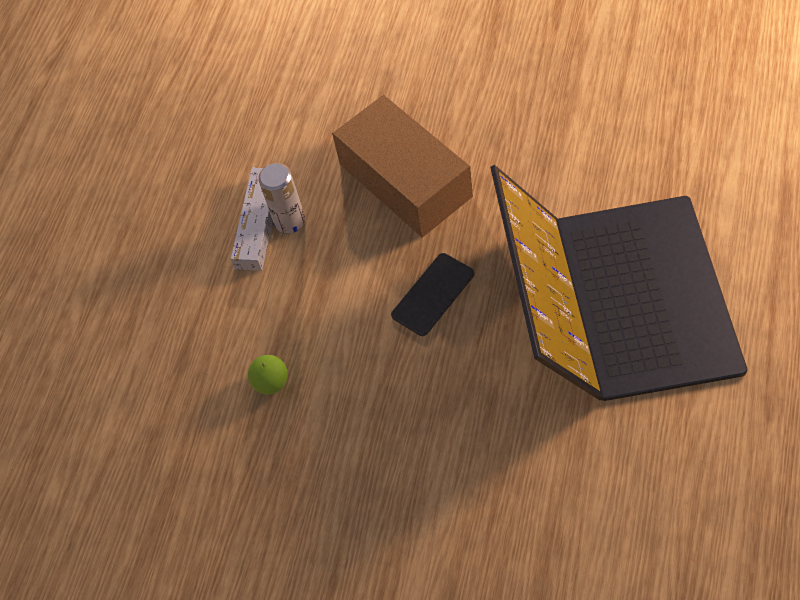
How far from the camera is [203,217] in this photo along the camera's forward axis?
1969 mm

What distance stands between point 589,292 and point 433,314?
0.246 m

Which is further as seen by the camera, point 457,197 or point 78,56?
point 78,56

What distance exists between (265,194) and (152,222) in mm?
250

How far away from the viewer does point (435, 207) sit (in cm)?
186.5

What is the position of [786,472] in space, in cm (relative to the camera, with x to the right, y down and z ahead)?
(54.9, 24.5, 164.2)

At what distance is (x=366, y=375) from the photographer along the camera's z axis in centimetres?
178.8

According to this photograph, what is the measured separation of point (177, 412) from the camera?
5.873 ft

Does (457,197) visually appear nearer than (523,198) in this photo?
No

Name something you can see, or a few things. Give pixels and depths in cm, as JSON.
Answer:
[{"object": "laptop", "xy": [619, 295], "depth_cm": 179.6}, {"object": "can", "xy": [281, 198], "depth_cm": 184.1}]

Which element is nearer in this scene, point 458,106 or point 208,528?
point 208,528

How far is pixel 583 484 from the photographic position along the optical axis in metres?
1.664

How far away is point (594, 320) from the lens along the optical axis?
1.779 metres

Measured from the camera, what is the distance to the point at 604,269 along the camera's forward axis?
71.76 inches

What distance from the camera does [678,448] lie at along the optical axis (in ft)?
5.500

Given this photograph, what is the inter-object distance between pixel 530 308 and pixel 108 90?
3.197 ft

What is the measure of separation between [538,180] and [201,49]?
69.7 cm

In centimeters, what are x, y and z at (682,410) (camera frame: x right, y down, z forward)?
(41.6, 16.3, 170.5)
